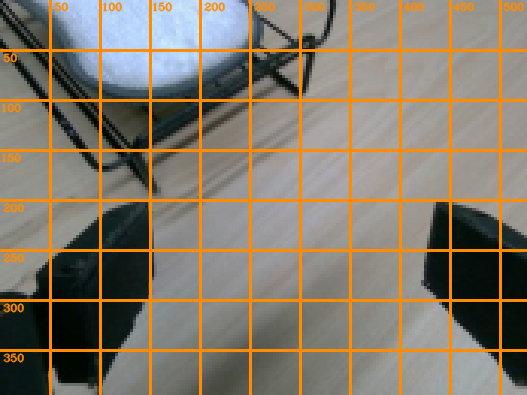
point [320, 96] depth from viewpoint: 223 millimeters
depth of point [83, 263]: 66 millimeters
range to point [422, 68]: 240 millimeters
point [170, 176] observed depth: 189 millimeters
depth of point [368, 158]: 201 millimeters
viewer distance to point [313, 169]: 196 millimeters
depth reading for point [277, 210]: 182 millimeters
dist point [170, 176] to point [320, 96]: 105 millimeters
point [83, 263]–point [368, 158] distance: 167 millimeters
